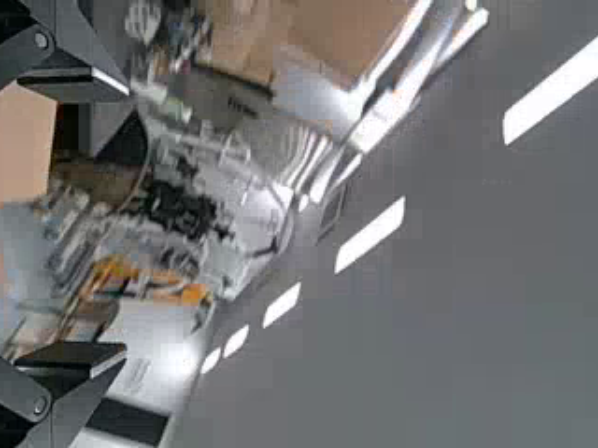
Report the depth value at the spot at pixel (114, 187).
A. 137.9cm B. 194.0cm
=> B
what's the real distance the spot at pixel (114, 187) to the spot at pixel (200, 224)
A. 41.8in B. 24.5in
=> A
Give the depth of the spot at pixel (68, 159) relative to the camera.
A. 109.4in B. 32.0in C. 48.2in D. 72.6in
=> D
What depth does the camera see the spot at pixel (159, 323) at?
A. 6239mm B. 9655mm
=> B
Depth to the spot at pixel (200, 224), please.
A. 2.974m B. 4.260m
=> A
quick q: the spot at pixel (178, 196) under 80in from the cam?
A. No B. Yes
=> A
